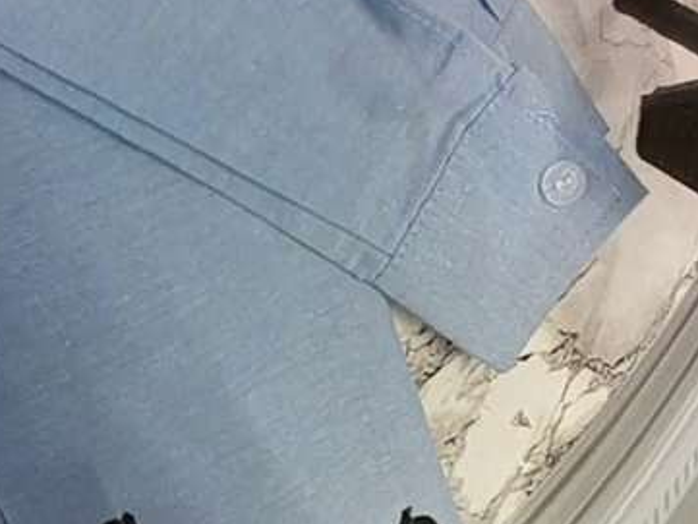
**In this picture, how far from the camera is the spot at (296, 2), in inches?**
5 in

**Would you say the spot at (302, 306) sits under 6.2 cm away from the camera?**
nope

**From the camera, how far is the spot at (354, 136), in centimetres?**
14 cm

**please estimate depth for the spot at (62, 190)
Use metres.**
0.11 m

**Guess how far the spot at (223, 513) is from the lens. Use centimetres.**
14 cm

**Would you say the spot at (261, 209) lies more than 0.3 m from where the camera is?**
nope

